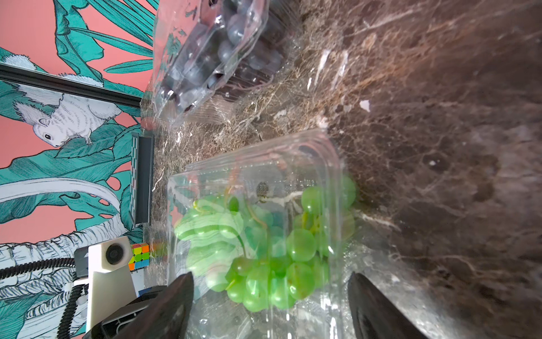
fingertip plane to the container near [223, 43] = 0.075m.
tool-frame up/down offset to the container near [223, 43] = Up: 0.103m.
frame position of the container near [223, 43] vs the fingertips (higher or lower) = Higher.
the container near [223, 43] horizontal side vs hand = Left.
